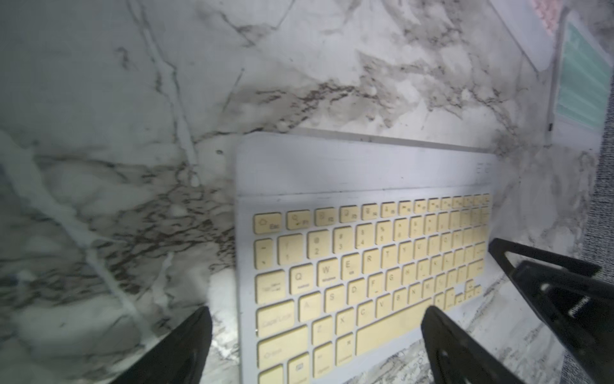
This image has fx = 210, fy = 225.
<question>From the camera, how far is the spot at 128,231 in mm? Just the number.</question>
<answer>83</answer>
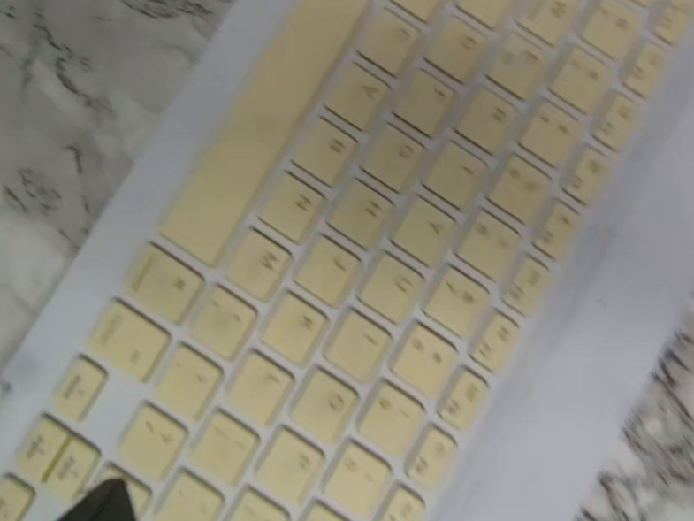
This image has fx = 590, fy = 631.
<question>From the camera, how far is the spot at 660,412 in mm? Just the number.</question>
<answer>164</answer>
